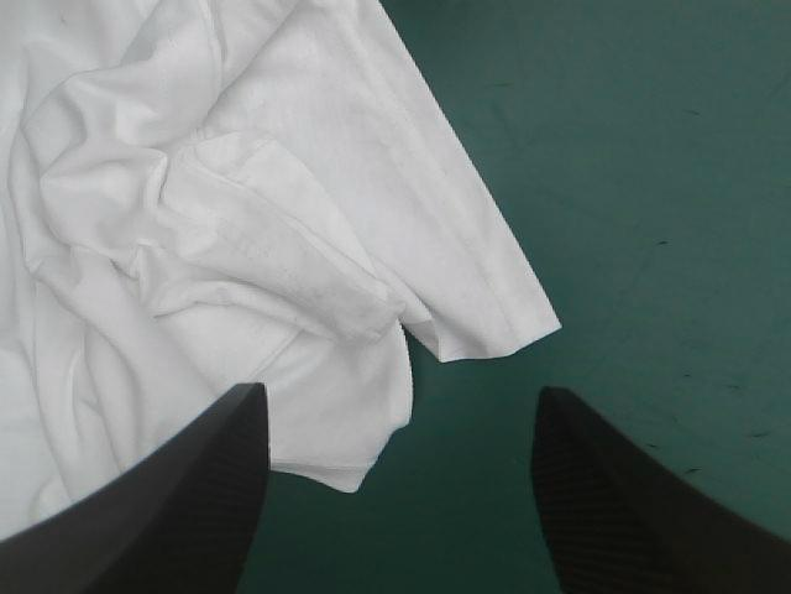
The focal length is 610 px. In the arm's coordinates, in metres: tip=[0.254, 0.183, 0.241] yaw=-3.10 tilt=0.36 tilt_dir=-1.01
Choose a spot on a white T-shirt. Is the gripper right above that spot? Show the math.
White T-shirt: at (245, 194)
Spot straight below the gripper: (457, 325)
Gap right in the picture ≈ -0.092 m
Gap up in the picture ≈ 0.055 m
Picture right, in the arm's axes = (cos(yaw), sin(yaw)) = (cos(-3.10), sin(-3.10)) = (-0.999, -0.042)
Picture up, in the arm's axes = (-sin(yaw), cos(yaw)) = (0.042, -0.999)
Move = gap right * picture right + gap up * picture up = -0.092 * (-0.999, -0.042) + 0.055 * (0.042, -0.999) = (0.094, -0.051) m
Goal = tip + move = (0.254, 0.183) + (0.094, -0.051) = (0.348, 0.132) m
Distance to move = sqrt(0.094^2 + (-0.051)^2) = 0.107 m
Lined up (within 0.02 m)? 0.107 >= 0.02, so no
